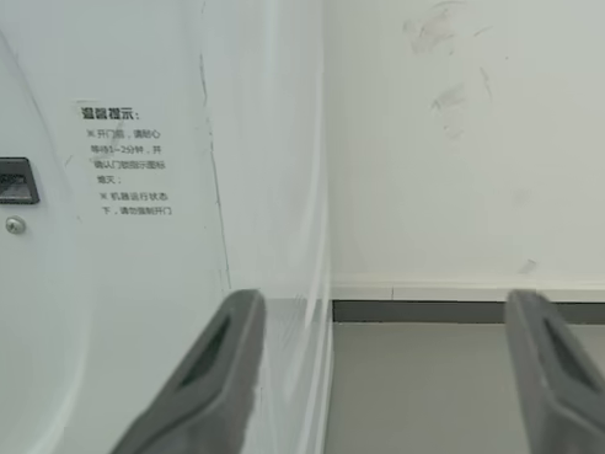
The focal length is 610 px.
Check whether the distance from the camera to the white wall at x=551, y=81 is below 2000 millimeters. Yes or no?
yes
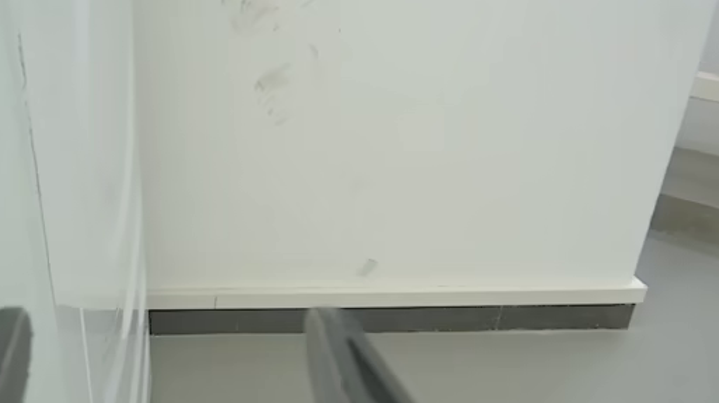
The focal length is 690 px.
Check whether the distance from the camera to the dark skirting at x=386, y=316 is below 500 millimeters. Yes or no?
no
